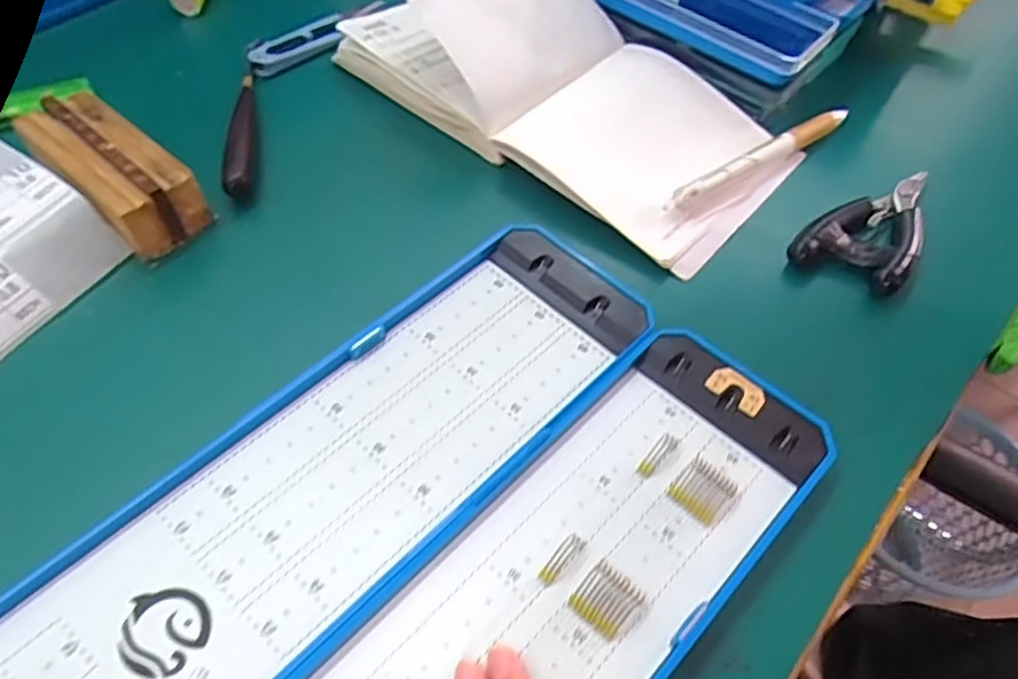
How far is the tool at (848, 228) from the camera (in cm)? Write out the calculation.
Edges: (787, 263), (921, 206)
Physical size parallel to the image plane ≈ 7.3 cm
Size in the image = √((921 − 787)² + (263 − 206)²) = 146 px
Focal length ≈ 680 px
Depth = focal length × physical size / size in the image = 680 × 7.3 / 146 = 34.0 cm
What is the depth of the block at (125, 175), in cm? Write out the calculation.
Edges: (43, 96), (192, 240)
Physical size parallel to the image plane ≈ 9.9 cm
Size in the image = √((192 − 43)² + (240 − 96)²) = 207 px
Depth = focal length × physical size / size in the image = 680 × 9.9 / 207 = 32.5 cm
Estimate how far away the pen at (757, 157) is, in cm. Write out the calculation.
Edges: (671, 210), (847, 115)
Physical size parallel to the image plane ≈ 10.7 cm
Size in the image = √((847 − 671)² + (210 − 115)²) = 200 px
Depth = focal length × physical size / size in the image = 680 × 10.7 / 200 = 36.4 cm
